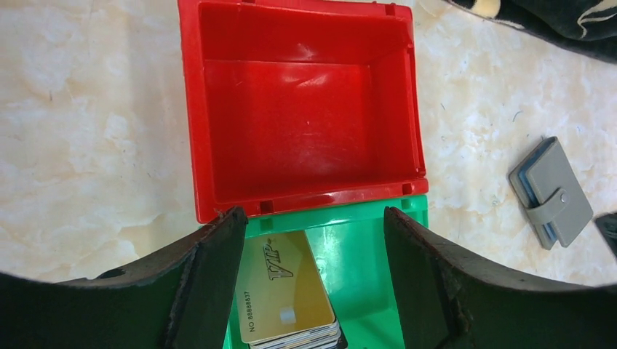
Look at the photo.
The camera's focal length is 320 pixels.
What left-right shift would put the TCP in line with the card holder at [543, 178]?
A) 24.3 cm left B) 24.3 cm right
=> B
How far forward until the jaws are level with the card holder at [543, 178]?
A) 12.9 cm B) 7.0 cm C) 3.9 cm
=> A
